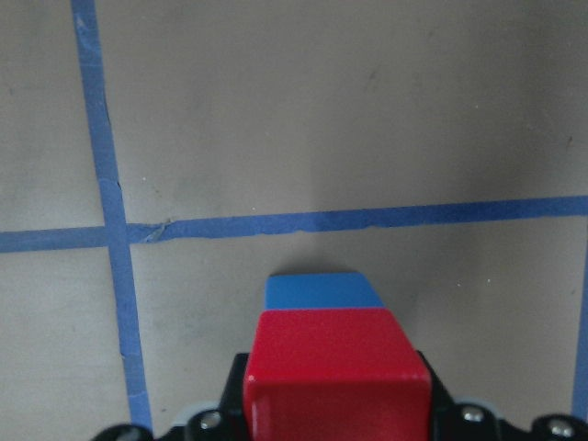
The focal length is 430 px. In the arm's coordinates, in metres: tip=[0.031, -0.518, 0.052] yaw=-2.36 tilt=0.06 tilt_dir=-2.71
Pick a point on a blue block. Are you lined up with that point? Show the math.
Blue block: at (337, 289)
Where the gripper would land: (313, 319)
Offset right in the image ≈ 0.009 m
Offset up in the image ≈ 0.022 m
Image right, in the arm's axes = (cos(yaw), sin(yaw)) = (cos(-2.36), sin(-2.36)) = (-0.710, -0.704)
Image up, in the arm's axes = (-sin(yaw), cos(yaw)) = (0.704, -0.710)
Move = offset right × image right + offset up × image up = 0.009 × (-0.710, -0.704) + 0.022 × (0.704, -0.710) = (0.009, -0.022) m
Goal = tip + move = (0.031, -0.518) + (0.009, -0.022) = (0.040, -0.540) m
Length of the move = √(0.009² + (-0.022)²) = 0.024 m
Lined up (within 0.02 m)? 0.024 ≥ 0.02, so no
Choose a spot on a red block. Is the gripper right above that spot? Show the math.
Red block: at (333, 374)
Where the gripper would land: (313, 319)
Offset right in the image ≈ -0.004 m
Offset up in the image ≈ 0.022 m, ignoring height (the point only appears below the landing spot because of the viewpoint)
Image right, in the arm's axes = (cos(yaw), sin(yaw)) = (cos(-2.36), sin(-2.36)) = (-0.710, -0.704)
Image up, in the arm's axes = (-sin(yaw), cos(yaw)) = (0.704, -0.710)
Move = offset right × image right + offset up × image up = -0.004 × (-0.710, -0.704) + 0.022 × (0.704, -0.710) = (0.018, -0.013) m
Goal = tip + move = (0.031, -0.518) + (0.018, -0.013) = (0.049, -0.531) m
Length of the move = √(0.018² + (-0.013)²) = 0.022 m
Lined up (within 0.02 m)? 0.022 ≥ 0.02, so no
